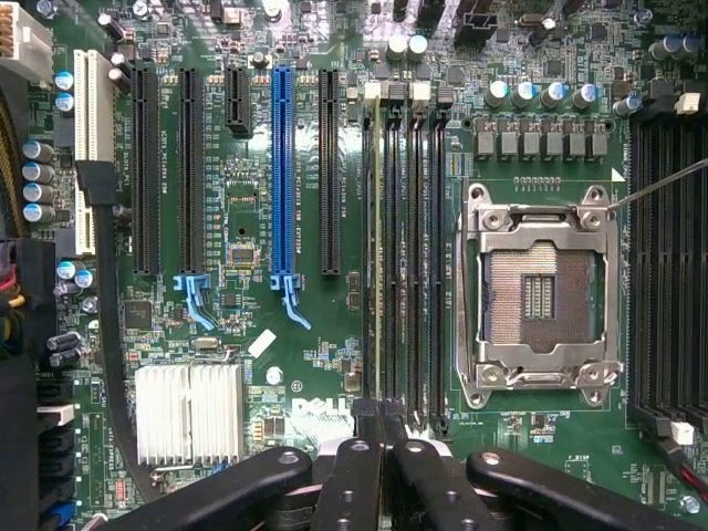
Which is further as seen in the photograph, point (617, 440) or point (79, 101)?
point (617, 440)

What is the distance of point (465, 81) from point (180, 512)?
0.649 feet

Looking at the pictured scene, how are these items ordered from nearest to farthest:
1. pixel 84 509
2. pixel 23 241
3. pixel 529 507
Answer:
pixel 529 507, pixel 23 241, pixel 84 509

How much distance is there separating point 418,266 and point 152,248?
120 millimetres

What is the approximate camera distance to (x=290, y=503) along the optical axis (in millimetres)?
92

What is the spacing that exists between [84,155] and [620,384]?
0.858 ft

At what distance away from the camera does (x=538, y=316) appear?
7.88 inches

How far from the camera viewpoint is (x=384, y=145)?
19.7cm

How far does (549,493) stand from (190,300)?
5.85 inches

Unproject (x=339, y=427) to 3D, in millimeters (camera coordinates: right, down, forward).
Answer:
(-6, 72, 201)

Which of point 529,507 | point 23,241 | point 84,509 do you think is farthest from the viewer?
point 84,509

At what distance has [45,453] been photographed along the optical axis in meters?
0.192

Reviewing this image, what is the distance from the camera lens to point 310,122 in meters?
0.199

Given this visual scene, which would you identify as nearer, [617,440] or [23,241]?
[23,241]

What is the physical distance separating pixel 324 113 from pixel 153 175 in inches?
3.23

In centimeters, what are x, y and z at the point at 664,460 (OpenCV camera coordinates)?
(14.0, 8.5, 19.3)

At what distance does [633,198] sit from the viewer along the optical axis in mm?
186

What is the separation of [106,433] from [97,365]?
32mm

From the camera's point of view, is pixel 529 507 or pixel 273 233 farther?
pixel 273 233

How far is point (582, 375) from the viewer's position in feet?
0.651

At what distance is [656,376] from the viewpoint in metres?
0.200

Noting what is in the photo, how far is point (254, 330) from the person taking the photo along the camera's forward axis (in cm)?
19.9

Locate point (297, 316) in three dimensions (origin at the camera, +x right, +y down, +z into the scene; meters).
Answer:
(-0.024, 0.019, 0.184)
